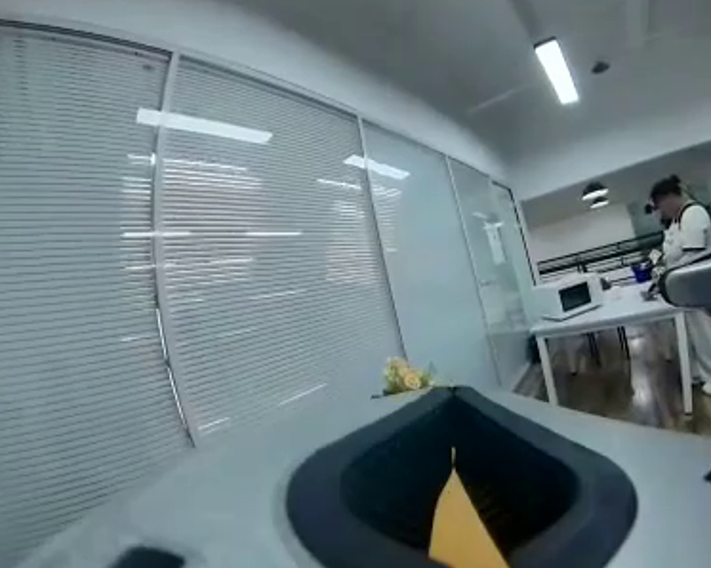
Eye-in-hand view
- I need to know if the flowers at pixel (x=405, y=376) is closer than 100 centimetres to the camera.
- Yes
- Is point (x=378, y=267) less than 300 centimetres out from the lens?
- Yes
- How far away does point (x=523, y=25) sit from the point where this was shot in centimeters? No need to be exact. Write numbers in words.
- One hundred eighty centimetres
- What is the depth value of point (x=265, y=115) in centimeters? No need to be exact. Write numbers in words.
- One hundred twenty-eight centimetres
